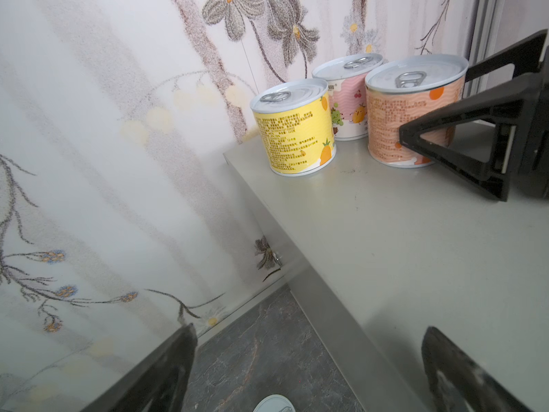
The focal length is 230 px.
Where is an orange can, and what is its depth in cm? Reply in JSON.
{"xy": [415, 84], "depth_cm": 16.6}
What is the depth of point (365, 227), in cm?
16.2
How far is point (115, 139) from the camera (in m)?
0.317
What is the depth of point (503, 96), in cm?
12.1
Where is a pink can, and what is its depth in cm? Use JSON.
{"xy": [344, 72], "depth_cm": 23.1}
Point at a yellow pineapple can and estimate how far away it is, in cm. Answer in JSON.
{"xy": [291, 107], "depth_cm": 18.8}
